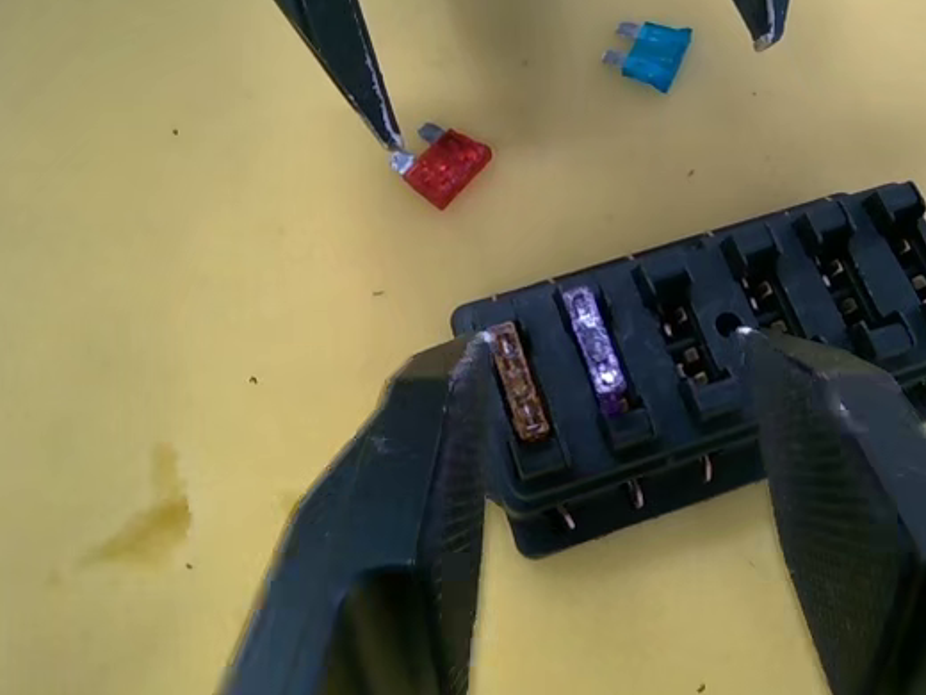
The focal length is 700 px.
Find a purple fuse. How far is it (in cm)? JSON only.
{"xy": [595, 351], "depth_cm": 12.3}
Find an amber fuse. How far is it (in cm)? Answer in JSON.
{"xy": [519, 380], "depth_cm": 12.1}
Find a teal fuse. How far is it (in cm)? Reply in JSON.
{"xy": [652, 52], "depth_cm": 17.6}
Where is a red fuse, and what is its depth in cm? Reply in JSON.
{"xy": [447, 168], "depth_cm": 16.2}
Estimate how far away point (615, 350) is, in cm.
12.5
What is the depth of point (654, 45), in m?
0.18
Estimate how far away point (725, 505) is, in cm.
13.9
